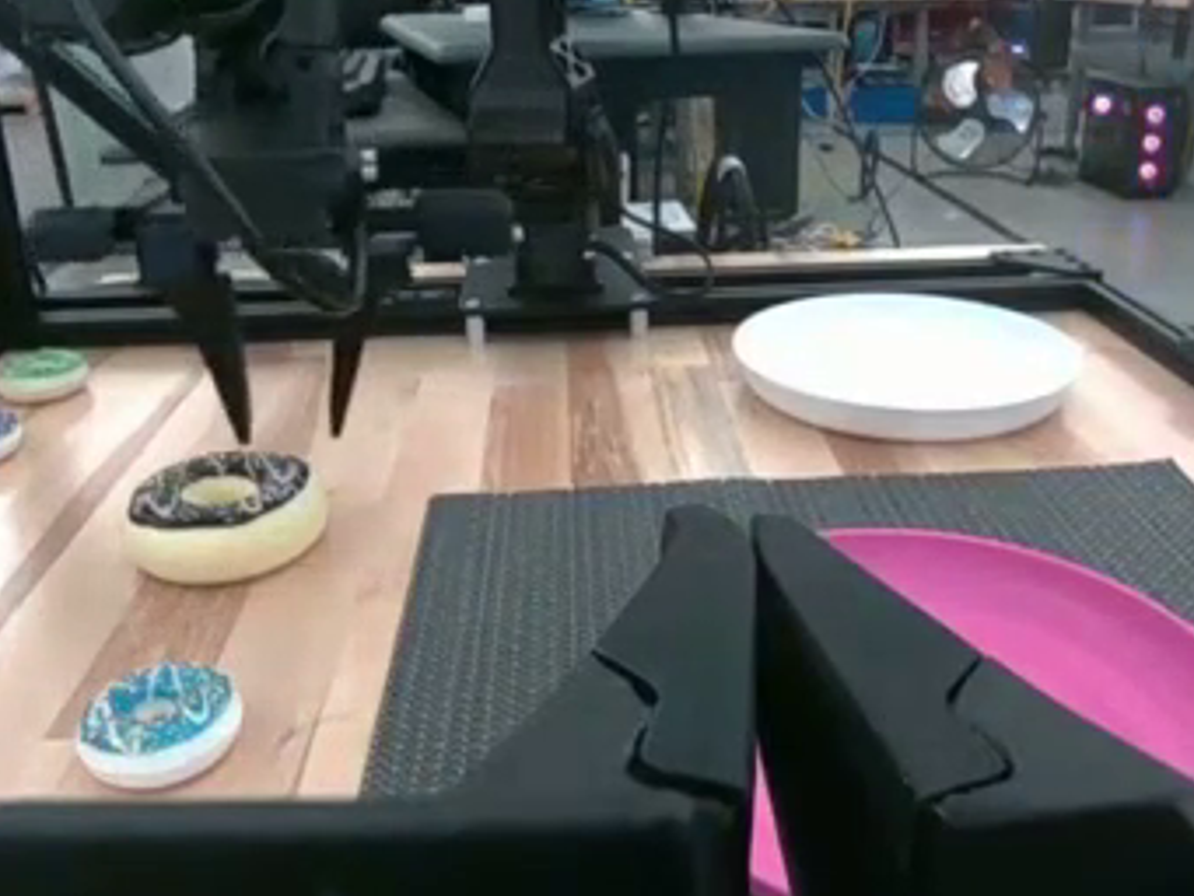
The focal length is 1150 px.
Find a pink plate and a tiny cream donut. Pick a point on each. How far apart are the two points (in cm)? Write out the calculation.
Pink plate: pixel (1080, 635), depth ~ 39.4 cm
Tiny cream donut: pixel (225, 512), depth ~ 46.0 cm
Difference across the image ~ 32.1 cm
Depth difference = 46.0 - 39.4 = 6.6 cm
Distance = sqrt(difference across the image**2 + depth difference**2) = sqrt(32.1**2 + 6.6**2) = 32.8 cm
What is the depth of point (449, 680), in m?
0.40
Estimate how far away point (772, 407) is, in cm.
62.4
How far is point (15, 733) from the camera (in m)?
0.38
